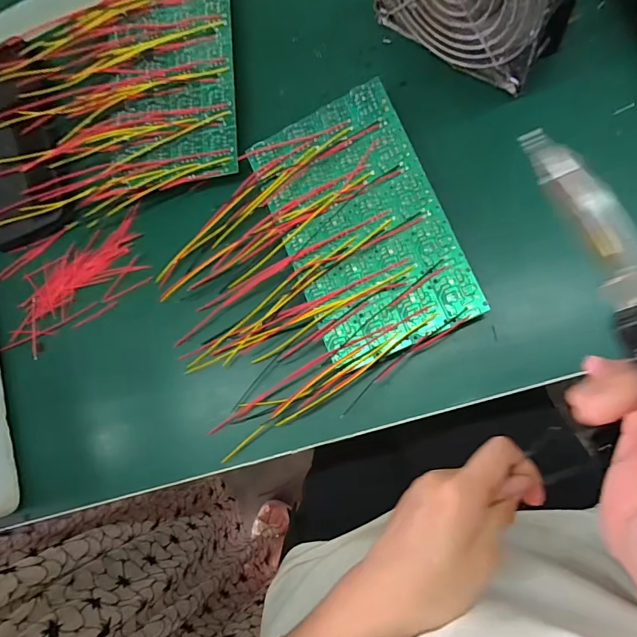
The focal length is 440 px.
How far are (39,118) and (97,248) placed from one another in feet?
0.375

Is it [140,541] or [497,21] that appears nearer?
[497,21]

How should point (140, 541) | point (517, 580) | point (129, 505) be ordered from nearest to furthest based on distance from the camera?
point (517, 580) < point (140, 541) < point (129, 505)

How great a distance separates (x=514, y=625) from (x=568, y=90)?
321mm

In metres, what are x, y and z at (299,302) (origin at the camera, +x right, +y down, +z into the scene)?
(-0.012, -0.009, 0.300)

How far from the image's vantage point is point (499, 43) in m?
0.277

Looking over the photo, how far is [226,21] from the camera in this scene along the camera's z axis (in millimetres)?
354

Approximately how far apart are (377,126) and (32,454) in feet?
1.173

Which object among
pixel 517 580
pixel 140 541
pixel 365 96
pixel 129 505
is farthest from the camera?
pixel 129 505

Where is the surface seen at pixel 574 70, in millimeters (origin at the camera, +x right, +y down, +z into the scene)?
(165, -156, 302)

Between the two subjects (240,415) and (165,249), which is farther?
(165,249)

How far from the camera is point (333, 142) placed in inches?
12.38

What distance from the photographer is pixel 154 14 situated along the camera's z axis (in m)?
0.371

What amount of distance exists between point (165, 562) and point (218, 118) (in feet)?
1.583

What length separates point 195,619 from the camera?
0.520 metres

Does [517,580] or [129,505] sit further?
[129,505]

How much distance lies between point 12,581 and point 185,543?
0.225m

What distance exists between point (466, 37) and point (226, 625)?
2.118ft

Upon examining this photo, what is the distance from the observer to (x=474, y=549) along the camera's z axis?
0.703 feet

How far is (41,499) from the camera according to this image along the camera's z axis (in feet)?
1.114

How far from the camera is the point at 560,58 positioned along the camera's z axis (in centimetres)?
30.5

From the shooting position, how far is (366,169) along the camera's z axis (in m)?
0.305

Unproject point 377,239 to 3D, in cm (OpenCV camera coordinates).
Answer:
(3.9, -4.9, 29.5)
